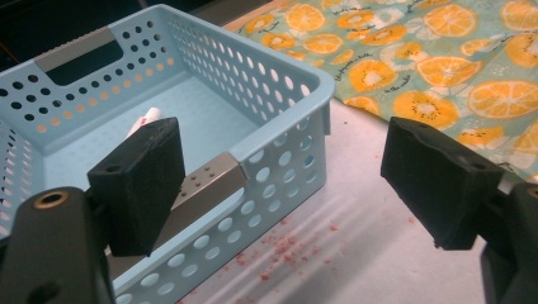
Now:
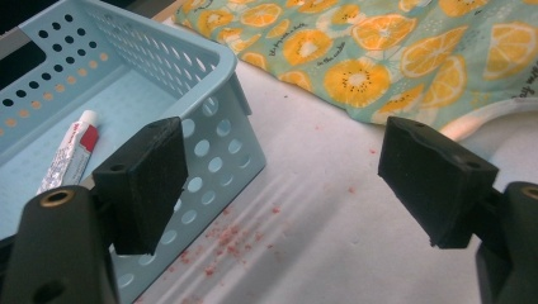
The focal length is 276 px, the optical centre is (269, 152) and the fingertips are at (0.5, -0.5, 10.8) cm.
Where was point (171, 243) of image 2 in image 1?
[235, 243]
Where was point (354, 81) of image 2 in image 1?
[424, 109]
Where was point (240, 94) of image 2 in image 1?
[326, 114]
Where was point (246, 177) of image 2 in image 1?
[307, 193]
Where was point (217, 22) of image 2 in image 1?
[280, 44]
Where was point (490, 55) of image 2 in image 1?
out of view
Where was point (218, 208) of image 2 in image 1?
[279, 217]
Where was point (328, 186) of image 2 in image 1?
[387, 213]
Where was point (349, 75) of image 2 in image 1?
[418, 104]
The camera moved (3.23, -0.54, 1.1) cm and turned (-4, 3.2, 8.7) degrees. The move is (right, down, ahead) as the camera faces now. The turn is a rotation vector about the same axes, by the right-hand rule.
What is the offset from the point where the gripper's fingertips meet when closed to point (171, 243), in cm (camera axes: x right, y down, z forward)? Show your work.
In image 1: (235, 243)
Lens distortion: small
With the camera's turn undone = (235, 243) rotated by (4, -3.2, -8.7) degrees = (233, 228)
Disparity in x = 233 − 171 = 62 px
Pixels from centre = 233 − 269 = -36 px
Depth = (focal length × move right − pixels from centre × move ahead) / disparity = (276 × 3.23 − (-36) × 1.1) / 62 = (891.48 − (-39.6)) / 62 = 931.08 / 62 = 15.0 cm
Right of the camera = (x − centre x) × depth / focal length = (171 − 269) × 15.0 / 276 = -5.3 cm
Down from the camera = (y − centre y) × depth / focal length = (243 − 152) × 15.0 / 276 = 4.9 cm
Offset = (right, down, depth) − fingertips = (-5.3, 4.9, 15.0) − (0.5, -0.5, 10.8) = (-5.8, 5.4, 4.2) cm
Between the fingers? no
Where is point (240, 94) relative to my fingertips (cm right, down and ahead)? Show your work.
In image 1: (326, 114)
Lens distortion: small
With the camera's turn undone = (326, 114) rotated by (4, -3.2, -8.7) degrees = (303, 88)
Disparity in x = 303 − 240 = 63 px
Pixels from centre = 303 − 269 = 34 px
Depth = (focal length × move right − pixels from centre × move ahead) / disparity = (276 × 3.23 − 34 × 1.1) / 63 = (891.48 − 37.4) / 63 = 854.08 / 63 = 13.6 cm
Right of the camera = (x − centre x) × depth / focal length = (240 − 269) × 13.6 / 276 = -1.4 cm
Down from the camera = (y − centre y) × depth / focal length = (94 − 152) × 13.6 / 276 = -2.9 cm
Offset = (right, down, depth) − fingertips = (-1.4, -2.9, 13.6) − (0.5, -0.5, 10.8) = (-1.9, -2.4, 2.8) cm
Between the fingers? no
